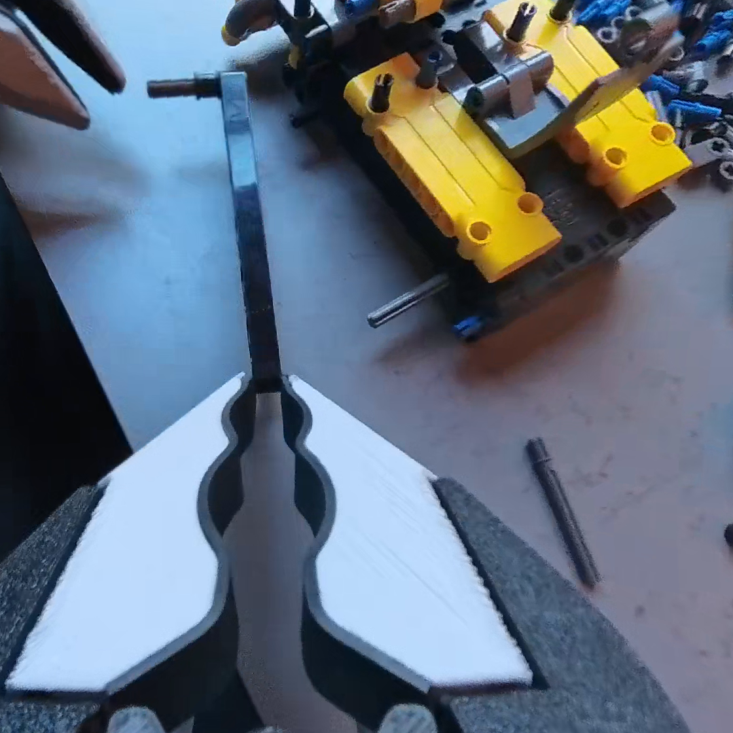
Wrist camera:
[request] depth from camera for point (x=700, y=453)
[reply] 18 centimetres
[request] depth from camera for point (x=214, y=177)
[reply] 18 centimetres
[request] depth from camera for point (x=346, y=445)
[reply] 11 centimetres
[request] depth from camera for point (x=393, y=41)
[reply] 19 centimetres
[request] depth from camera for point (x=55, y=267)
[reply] 16 centimetres
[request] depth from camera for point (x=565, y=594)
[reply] 8 centimetres
